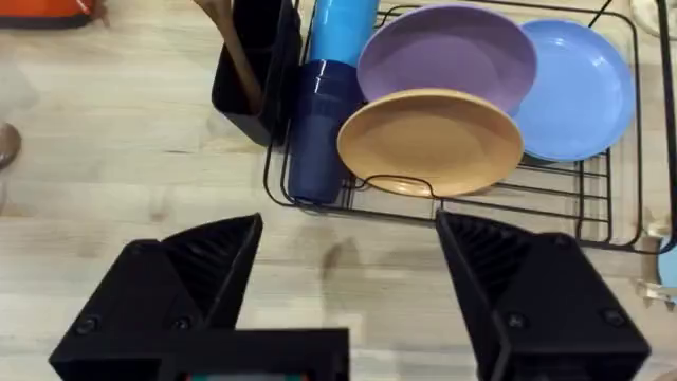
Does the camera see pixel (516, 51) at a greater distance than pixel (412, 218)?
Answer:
no
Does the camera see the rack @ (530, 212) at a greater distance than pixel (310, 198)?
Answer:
yes
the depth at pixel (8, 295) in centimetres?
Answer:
45.6 centimeters
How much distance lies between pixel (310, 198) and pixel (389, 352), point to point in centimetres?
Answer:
19.6 centimeters
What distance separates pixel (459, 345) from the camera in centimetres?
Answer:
42.8 centimeters
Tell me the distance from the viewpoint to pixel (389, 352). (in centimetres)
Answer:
42.9 centimeters
